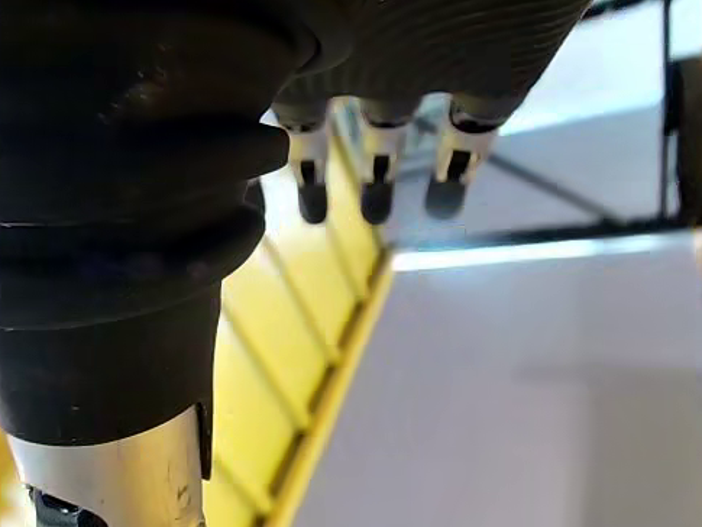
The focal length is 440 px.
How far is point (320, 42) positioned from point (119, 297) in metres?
0.050

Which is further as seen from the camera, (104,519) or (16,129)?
(104,519)

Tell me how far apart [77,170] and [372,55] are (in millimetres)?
58

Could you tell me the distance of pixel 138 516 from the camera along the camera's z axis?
79mm

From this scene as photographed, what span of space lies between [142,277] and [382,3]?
5.6 centimetres

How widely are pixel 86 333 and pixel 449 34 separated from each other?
7.8 cm

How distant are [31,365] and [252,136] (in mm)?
49

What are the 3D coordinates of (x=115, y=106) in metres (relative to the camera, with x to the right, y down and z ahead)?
(-0.028, -0.018, 0.049)

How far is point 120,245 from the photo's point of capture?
2.30 inches

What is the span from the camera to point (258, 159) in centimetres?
6.7

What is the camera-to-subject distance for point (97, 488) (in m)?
0.074

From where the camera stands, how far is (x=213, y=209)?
0.216 feet

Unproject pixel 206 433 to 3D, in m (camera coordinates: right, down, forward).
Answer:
(-0.030, 0.036, 0.089)

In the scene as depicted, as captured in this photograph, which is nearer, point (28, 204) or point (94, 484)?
point (28, 204)

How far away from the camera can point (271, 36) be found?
6.1 cm

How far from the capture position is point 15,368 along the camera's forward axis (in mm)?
64

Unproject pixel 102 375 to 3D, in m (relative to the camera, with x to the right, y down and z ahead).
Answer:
(-0.040, 0.018, 0.067)

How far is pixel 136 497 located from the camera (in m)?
0.078

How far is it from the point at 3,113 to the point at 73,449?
55mm

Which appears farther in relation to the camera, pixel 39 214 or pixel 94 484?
pixel 94 484

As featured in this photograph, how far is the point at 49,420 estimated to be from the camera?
2.67 inches
